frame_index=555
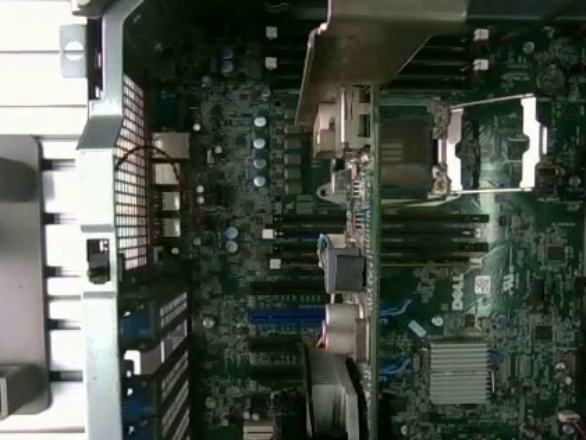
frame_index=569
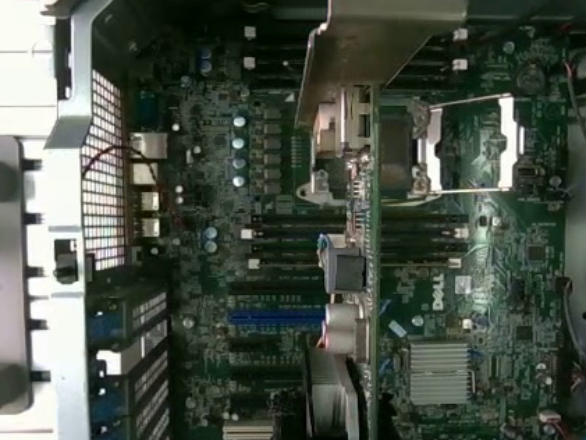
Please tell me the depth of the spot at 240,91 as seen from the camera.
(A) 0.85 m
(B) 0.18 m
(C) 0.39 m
(C)
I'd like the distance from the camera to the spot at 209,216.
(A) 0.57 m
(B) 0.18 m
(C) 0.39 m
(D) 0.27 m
(C)
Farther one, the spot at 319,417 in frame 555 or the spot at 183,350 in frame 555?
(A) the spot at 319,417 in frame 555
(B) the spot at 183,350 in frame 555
(B)
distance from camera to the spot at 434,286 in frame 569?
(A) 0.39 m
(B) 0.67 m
(A)
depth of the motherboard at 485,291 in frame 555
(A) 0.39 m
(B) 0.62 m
(A)
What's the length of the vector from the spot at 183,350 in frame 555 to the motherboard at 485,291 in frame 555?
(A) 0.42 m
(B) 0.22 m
(B)
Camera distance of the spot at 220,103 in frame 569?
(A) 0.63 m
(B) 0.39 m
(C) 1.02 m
(B)
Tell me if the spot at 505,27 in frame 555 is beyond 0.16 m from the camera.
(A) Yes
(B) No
(A)
